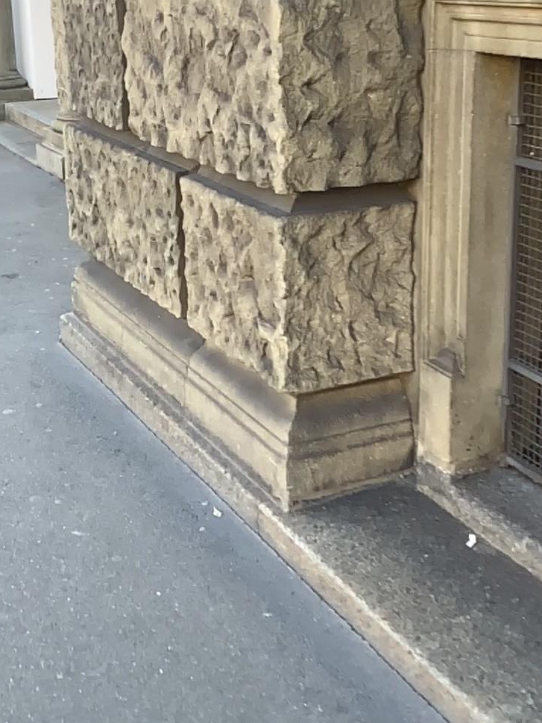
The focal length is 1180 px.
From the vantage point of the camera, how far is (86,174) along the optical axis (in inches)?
159

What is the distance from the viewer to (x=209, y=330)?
3.30 meters

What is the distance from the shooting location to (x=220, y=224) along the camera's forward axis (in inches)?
123

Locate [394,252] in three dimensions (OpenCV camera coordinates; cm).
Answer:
(30, -27, 287)

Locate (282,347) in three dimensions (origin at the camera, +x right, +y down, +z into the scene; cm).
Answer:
(3, -3, 288)

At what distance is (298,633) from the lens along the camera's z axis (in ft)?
8.61

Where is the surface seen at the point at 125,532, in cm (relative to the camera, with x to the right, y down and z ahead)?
(-38, 44, 309)

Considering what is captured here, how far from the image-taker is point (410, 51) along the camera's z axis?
2.66m

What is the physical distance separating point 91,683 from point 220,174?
1.28 m

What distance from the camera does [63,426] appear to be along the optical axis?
12.3 ft

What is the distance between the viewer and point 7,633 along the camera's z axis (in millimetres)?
2677

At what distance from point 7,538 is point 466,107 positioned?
1.58 meters

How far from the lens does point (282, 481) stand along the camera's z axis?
9.86 feet

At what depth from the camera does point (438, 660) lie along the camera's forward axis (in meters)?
2.39
